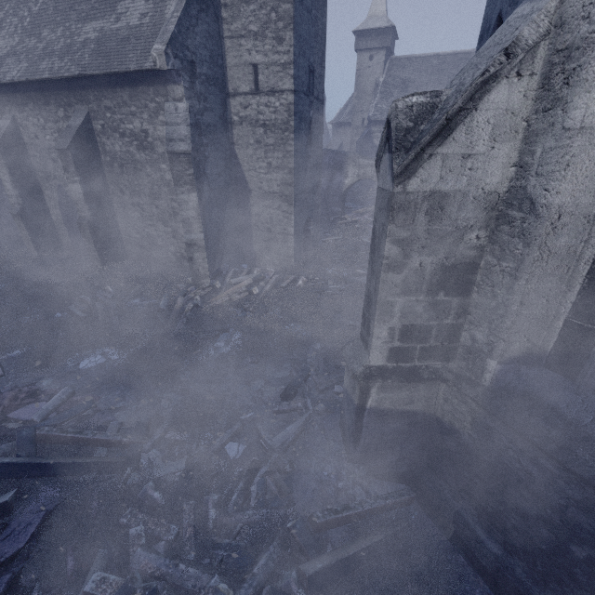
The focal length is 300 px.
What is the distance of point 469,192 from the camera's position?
2.94m

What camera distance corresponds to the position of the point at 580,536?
9.61ft

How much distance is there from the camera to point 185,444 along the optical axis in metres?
5.41

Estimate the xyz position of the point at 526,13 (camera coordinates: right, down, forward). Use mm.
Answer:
(1908, -2364, 2477)

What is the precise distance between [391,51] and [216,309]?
38.5 m

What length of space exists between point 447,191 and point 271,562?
4826 mm

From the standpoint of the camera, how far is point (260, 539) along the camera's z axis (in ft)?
13.3

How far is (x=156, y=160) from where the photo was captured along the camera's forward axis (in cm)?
1028

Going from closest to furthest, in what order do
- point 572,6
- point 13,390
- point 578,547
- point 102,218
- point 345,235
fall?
point 572,6 < point 578,547 < point 13,390 < point 102,218 < point 345,235

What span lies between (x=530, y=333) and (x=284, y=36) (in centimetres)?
1093

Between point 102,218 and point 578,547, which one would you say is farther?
point 102,218

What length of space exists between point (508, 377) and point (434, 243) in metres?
1.82

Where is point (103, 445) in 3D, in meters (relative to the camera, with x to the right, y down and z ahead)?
(-3.43, 2.62, 5.26)

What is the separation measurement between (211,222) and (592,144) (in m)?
10.5

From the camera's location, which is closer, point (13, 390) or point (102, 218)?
point (13, 390)

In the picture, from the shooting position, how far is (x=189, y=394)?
666 cm

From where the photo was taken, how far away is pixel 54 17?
1063 cm

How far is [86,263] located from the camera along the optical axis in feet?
43.2

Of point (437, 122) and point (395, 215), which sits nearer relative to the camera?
point (437, 122)

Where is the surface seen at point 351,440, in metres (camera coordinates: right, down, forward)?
(0.83, 2.18, 4.55)

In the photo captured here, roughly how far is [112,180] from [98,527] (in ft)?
37.7

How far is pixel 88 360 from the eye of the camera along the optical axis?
24.9ft

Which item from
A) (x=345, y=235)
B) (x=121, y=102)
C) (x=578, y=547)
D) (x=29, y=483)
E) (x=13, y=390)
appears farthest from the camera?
(x=345, y=235)
